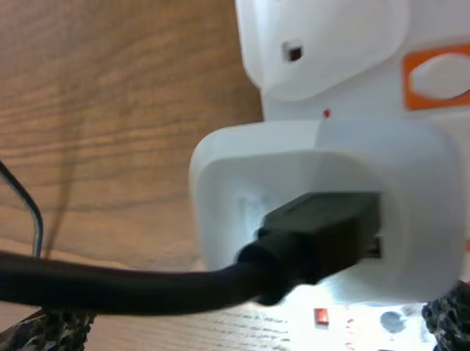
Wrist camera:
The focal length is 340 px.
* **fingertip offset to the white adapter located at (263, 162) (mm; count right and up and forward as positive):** (+5, +43, +3)
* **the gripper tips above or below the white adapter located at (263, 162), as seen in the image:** below
